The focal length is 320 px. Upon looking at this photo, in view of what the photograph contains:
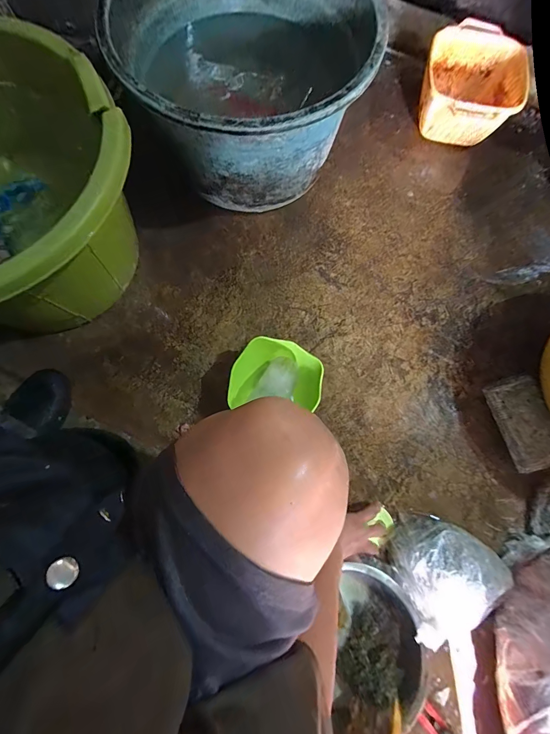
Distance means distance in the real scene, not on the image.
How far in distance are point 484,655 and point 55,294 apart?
3.127ft

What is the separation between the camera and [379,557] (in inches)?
23.76

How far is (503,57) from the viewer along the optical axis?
30.15 inches

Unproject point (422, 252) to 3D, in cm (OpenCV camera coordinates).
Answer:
(34.5, -26.7, 75.9)

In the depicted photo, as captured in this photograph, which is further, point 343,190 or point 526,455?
point 343,190

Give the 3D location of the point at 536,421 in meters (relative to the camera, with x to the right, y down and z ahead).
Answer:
(0.517, 0.108, 0.640)

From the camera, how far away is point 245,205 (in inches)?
28.85

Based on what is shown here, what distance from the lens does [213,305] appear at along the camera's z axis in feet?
2.36

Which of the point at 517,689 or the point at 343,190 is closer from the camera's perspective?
the point at 517,689

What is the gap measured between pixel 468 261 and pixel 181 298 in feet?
2.18

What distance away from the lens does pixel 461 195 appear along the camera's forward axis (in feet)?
2.66

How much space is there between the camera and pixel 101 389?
2.176ft

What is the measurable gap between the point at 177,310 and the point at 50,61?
0.43 metres

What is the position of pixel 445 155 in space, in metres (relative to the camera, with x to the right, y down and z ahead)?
(0.434, -0.537, 0.822)

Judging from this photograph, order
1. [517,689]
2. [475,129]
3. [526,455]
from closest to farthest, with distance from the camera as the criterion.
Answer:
[517,689]
[526,455]
[475,129]

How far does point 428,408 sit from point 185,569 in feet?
1.97

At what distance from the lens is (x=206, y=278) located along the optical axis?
0.73 meters

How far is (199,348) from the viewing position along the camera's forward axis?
69.3 cm

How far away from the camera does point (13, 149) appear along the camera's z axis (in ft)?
1.80

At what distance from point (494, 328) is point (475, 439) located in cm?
25.0

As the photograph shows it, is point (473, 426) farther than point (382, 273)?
No

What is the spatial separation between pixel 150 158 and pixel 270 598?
0.78 metres

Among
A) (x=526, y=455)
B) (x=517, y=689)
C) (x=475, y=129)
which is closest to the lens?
(x=517, y=689)
